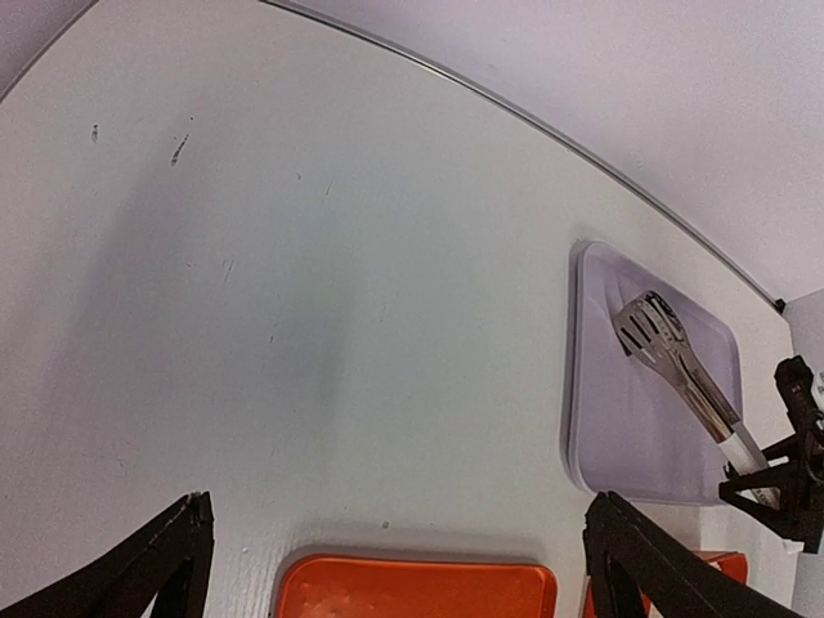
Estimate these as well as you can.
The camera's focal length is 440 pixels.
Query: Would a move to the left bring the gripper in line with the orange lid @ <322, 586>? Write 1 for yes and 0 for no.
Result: 1
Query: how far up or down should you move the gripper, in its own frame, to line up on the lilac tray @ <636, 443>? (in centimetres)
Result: You'd move 16.0 centimetres down.
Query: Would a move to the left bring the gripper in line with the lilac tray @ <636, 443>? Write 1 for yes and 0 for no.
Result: 0
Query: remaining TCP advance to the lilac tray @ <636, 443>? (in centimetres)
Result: Close to 18.0 centimetres.
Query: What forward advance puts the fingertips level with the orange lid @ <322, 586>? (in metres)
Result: Something like 0.052 metres.
